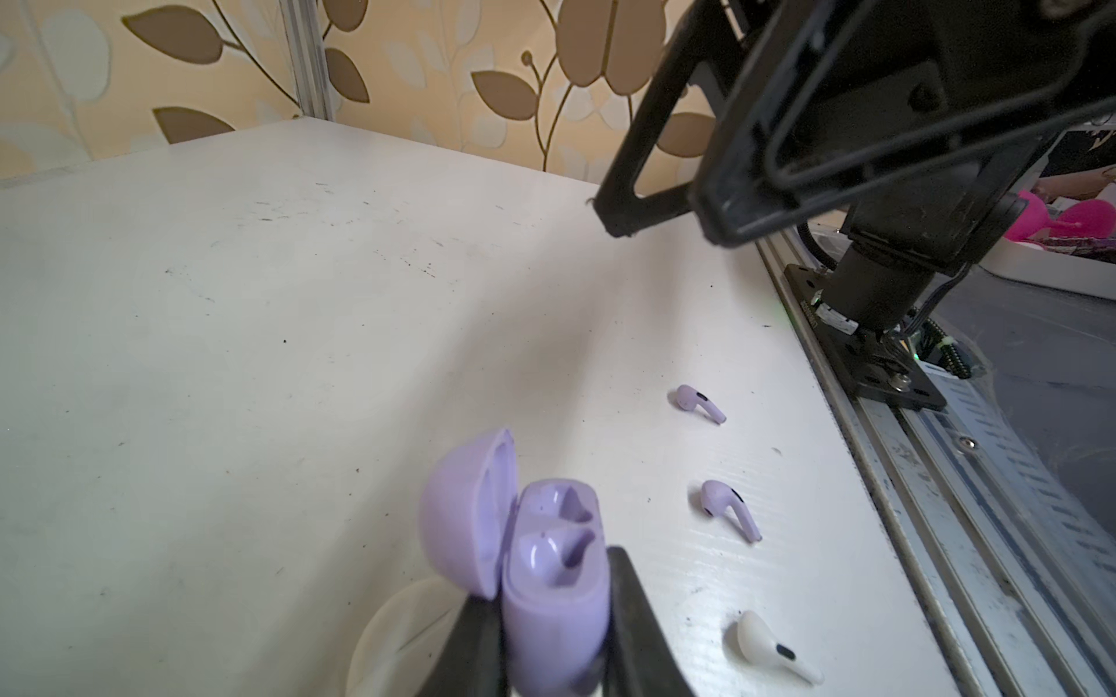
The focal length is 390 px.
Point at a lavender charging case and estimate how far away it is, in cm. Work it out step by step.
Position in the image: (525, 545)
Endpoints: (483, 596), (600, 518)
Apparent span = √((600 - 483)² + (596 - 518)²) = 141 px
Physical span ≈ 2.7 cm
Depth = focal length · physical span / apparent span = 390 · 2.7 / 141 = 7.5 cm
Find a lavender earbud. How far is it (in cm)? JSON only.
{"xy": [687, 398], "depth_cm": 24.3}
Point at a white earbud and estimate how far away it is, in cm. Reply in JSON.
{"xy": [761, 647], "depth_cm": 14.7}
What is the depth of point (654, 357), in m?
0.282
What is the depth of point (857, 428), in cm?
25.5
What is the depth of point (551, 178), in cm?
56.0
